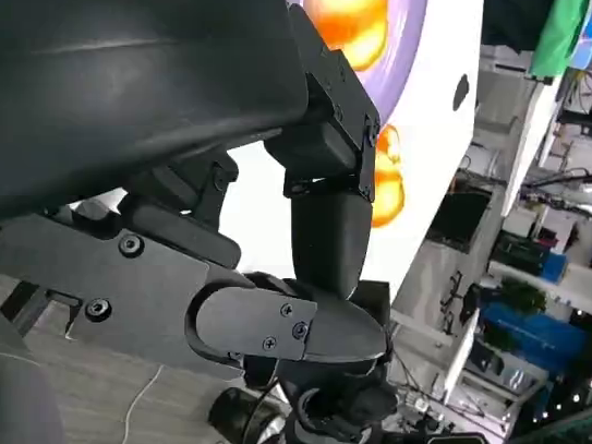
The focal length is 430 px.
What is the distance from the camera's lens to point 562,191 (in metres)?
2.278

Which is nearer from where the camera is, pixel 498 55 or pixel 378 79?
pixel 378 79

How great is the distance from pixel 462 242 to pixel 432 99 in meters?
2.130

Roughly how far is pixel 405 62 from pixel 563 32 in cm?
67.4

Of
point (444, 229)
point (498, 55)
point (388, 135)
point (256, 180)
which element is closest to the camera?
point (256, 180)

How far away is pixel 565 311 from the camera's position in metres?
4.311

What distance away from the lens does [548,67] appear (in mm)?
906

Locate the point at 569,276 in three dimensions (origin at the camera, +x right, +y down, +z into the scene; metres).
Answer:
(2.852, 0.570, 4.311)

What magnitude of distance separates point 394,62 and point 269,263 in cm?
21.3

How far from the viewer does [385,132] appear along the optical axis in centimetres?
42.0

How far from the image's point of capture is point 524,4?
0.828 metres

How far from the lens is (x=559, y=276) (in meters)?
4.341

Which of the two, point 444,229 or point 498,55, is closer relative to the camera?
point 498,55

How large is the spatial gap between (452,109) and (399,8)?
315 mm

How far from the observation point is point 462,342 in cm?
253.2

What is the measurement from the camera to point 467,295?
4418 mm

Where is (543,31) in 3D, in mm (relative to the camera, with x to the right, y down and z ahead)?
(505, -392, 855)

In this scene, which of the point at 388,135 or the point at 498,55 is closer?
the point at 388,135

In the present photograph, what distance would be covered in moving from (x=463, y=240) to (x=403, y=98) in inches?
87.42

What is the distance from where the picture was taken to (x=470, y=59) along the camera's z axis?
0.636 metres

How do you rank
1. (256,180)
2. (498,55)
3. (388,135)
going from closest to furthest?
(256,180), (388,135), (498,55)

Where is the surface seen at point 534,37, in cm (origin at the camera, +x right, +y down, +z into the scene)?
(50.0, -38.9, 87.9)

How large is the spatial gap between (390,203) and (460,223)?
2.300 meters
